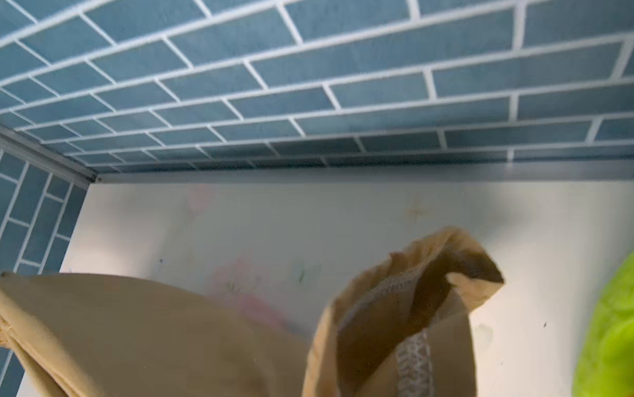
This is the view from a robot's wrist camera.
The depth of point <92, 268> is 60.7cm.
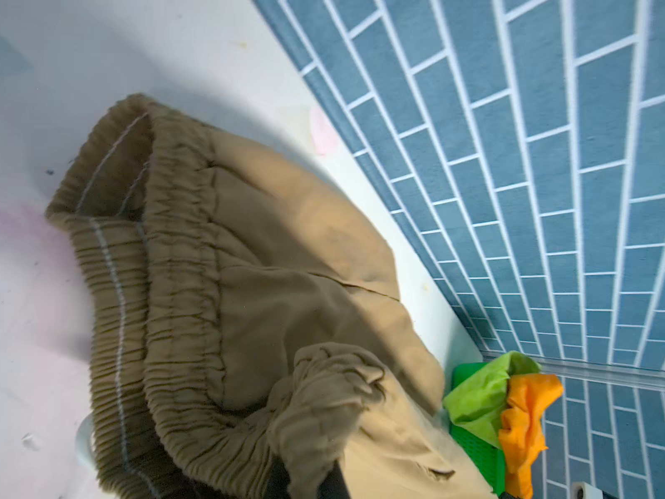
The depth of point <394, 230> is 46.9cm.
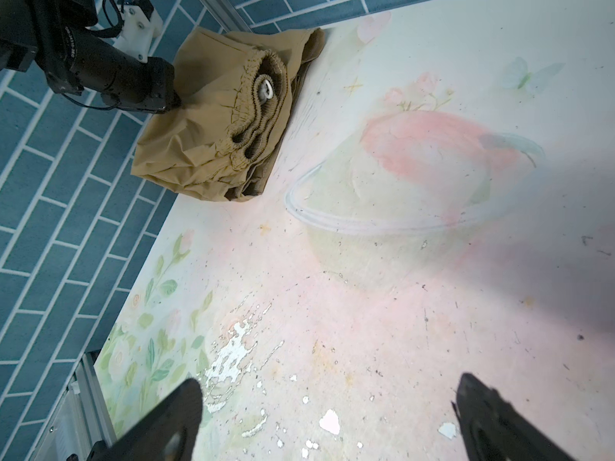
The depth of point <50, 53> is 30.0cm.
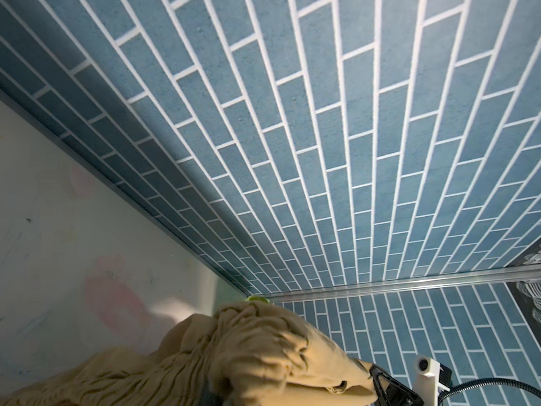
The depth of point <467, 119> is 42.1cm.
